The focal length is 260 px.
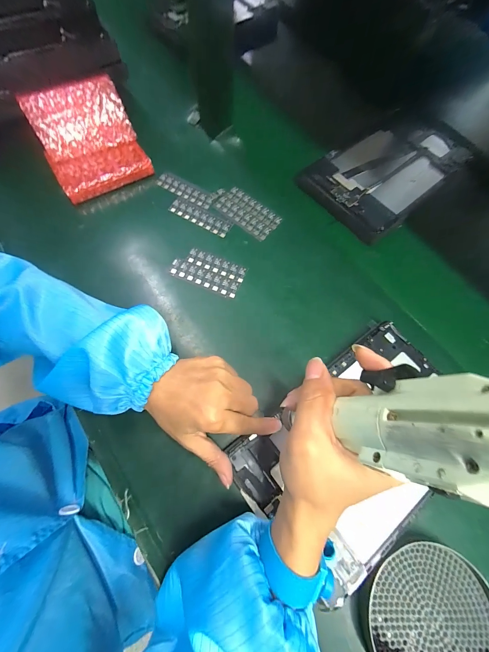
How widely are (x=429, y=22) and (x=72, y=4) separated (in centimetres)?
83.4

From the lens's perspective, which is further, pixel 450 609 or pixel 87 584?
pixel 87 584

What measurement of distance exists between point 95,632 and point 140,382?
246 millimetres

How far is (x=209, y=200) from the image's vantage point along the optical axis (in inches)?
15.19

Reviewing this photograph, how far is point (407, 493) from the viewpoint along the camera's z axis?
0.303 metres

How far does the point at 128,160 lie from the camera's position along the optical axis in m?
0.392

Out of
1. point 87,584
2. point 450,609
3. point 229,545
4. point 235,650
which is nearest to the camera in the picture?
point 235,650

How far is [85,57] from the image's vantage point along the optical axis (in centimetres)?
37.9

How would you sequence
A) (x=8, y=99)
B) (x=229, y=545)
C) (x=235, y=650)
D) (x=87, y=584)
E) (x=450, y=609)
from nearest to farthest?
(x=235, y=650) → (x=229, y=545) → (x=450, y=609) → (x=87, y=584) → (x=8, y=99)

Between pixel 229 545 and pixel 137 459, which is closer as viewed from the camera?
pixel 229 545

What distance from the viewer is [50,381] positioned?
0.827ft

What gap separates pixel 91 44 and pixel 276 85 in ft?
1.787

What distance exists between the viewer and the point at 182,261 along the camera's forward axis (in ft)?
1.144

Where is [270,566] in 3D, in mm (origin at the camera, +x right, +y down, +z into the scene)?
(18, 163, 179)

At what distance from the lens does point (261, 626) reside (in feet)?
0.469

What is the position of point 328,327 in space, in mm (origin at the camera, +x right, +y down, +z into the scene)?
(109, 2, 341)

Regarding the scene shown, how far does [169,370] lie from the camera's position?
255mm

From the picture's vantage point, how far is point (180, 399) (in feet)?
0.779

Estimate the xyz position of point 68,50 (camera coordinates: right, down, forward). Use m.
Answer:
(-0.245, -0.383, 0.366)

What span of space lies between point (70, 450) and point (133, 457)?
18.0 cm

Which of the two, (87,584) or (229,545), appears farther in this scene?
(87,584)

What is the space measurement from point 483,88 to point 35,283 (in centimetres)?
107.7

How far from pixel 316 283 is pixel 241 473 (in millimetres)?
246
